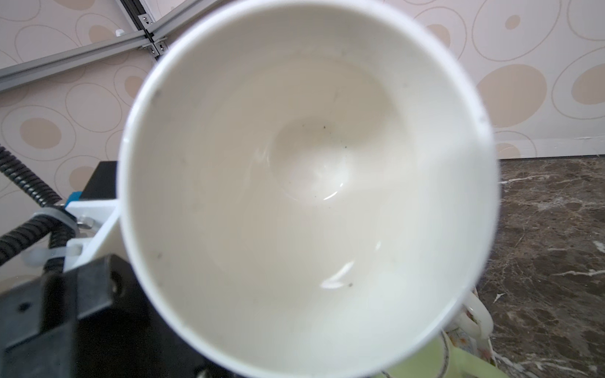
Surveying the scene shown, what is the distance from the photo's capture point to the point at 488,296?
28.8cm

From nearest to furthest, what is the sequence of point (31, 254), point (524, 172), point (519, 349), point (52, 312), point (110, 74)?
1. point (52, 312)
2. point (31, 254)
3. point (519, 349)
4. point (524, 172)
5. point (110, 74)

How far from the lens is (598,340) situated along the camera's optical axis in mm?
225

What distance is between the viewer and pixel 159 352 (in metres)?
0.077

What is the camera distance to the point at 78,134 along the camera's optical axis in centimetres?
56.6

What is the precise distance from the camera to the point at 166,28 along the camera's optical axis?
63.0 centimetres

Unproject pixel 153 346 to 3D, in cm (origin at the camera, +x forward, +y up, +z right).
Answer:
(7.7, -4.5, -4.5)

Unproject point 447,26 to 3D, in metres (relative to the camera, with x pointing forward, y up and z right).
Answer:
(0.401, 0.253, 0.243)

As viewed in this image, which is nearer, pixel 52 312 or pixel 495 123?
pixel 52 312

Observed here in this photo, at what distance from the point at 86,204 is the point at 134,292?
0.066 m

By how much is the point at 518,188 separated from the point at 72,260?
0.527m

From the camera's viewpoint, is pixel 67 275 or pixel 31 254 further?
pixel 31 254

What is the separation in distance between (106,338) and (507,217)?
1.491 ft

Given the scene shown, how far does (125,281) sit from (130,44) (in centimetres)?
74.8

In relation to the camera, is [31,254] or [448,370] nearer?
[448,370]

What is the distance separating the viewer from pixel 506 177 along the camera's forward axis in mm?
408

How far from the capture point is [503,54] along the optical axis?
0.388m

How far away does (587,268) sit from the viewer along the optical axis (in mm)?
270

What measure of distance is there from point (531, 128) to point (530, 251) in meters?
0.243

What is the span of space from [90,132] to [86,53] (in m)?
0.161

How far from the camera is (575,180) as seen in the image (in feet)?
1.165

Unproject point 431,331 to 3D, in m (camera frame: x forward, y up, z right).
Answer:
(0.059, -0.033, 0.032)

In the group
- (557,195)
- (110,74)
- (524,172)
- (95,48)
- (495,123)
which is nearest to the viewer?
(557,195)
